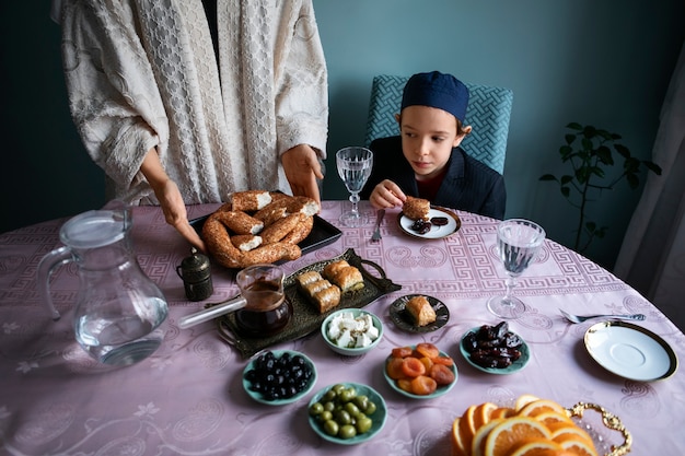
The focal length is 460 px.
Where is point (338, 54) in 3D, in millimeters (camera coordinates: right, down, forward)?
(-17, -795, 2123)

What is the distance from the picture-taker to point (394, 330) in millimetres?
1055

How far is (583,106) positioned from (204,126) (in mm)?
1752

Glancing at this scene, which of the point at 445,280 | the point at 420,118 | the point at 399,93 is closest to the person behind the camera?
the point at 445,280

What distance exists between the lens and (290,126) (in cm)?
158

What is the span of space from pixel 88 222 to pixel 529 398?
0.89 metres

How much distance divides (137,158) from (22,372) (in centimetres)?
63

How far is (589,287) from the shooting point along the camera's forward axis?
1.19 meters

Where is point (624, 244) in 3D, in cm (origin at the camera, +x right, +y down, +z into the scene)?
(141, 8, 232)

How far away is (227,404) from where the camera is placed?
0.88 metres

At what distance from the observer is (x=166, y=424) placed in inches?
32.8

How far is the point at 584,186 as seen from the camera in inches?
93.0

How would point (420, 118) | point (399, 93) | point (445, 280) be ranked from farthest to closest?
1. point (399, 93)
2. point (420, 118)
3. point (445, 280)

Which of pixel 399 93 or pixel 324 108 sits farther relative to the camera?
pixel 399 93

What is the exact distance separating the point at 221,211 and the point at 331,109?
3.44ft

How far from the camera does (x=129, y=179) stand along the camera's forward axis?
4.44ft

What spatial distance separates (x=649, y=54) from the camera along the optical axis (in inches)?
81.0

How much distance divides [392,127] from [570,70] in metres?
0.86

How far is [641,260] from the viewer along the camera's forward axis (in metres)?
2.30

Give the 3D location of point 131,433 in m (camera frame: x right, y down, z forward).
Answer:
(-0.37, 0.36, 0.82)

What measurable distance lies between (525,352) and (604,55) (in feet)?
5.59

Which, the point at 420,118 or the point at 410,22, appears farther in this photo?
the point at 410,22
